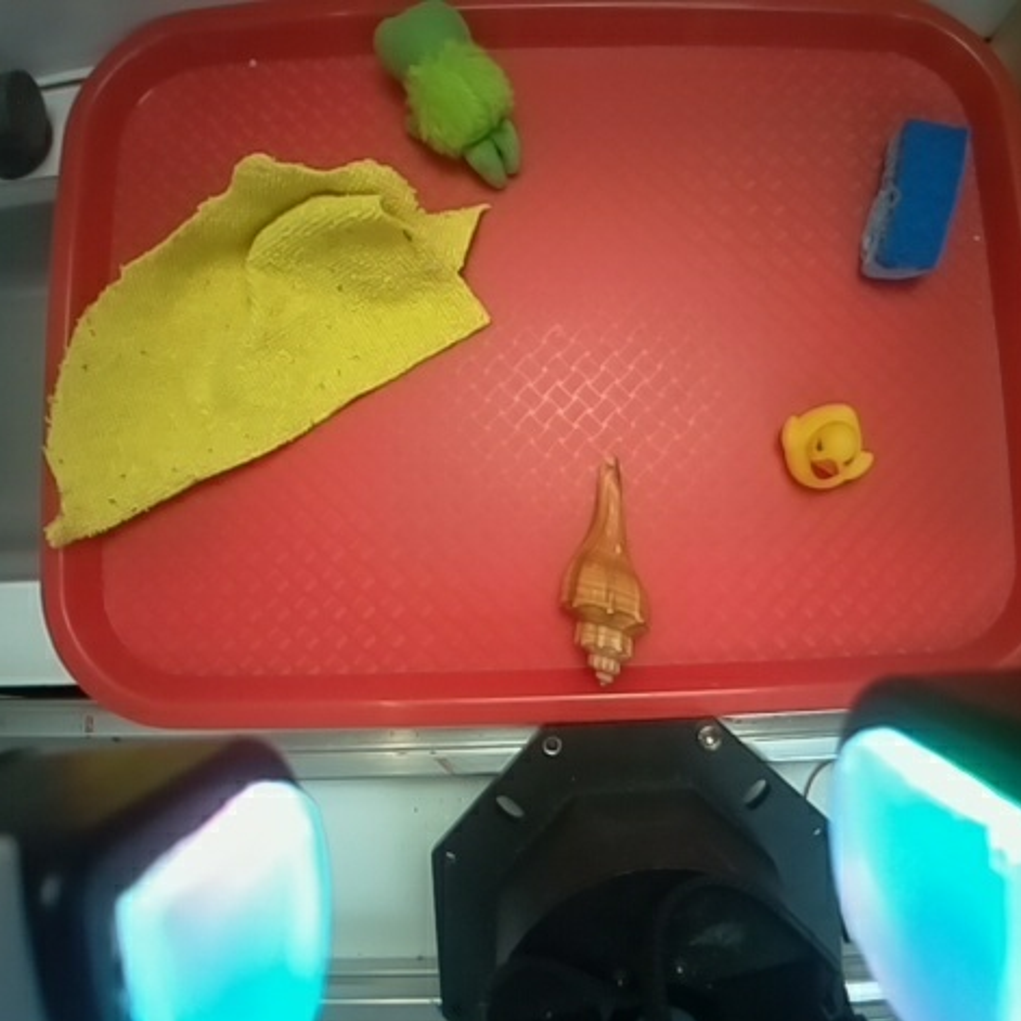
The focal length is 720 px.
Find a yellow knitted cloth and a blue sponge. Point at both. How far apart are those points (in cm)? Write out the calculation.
Yellow knitted cloth: pixel (230, 334), depth ~ 30.2 cm
Blue sponge: pixel (915, 196), depth ~ 29.1 cm
Offset across the image ~ 29.7 cm
Depth offset = 30.2 - 29.1 = 1.1 cm
Straight-line distance = sqrt(offset across the image**2 + depth offset**2) = sqrt(29.7**2 + 1.1**2) = 29.7 cm
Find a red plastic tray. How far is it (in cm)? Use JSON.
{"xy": [792, 285], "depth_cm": 31.4}
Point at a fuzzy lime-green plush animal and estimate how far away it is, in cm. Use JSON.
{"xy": [447, 83], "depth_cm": 28.9}
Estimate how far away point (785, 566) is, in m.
0.31
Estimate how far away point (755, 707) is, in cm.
29.3
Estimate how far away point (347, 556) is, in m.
0.30
